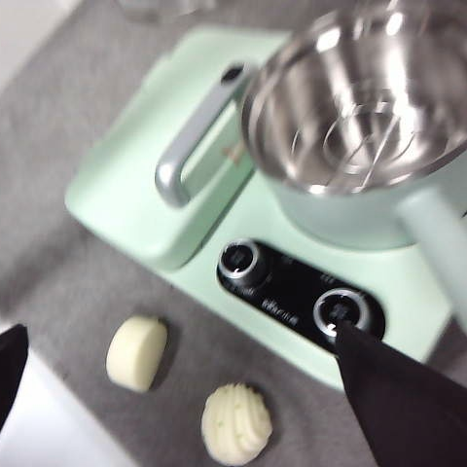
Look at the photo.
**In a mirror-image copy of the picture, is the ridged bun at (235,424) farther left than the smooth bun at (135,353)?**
yes

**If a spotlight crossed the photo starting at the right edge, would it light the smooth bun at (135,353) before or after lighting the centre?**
after

